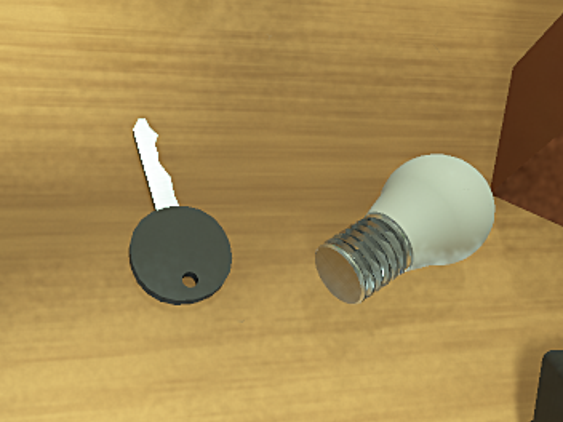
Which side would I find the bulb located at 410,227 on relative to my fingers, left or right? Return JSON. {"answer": "right"}
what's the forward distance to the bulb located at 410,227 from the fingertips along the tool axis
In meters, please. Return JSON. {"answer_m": 0.059}
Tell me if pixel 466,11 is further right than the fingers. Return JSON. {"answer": true}
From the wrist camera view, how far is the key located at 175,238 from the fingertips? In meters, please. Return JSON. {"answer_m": 0.067}
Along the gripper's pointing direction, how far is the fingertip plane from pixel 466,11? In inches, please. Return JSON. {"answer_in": 6.1}
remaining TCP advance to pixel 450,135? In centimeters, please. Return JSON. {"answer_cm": 11.3}
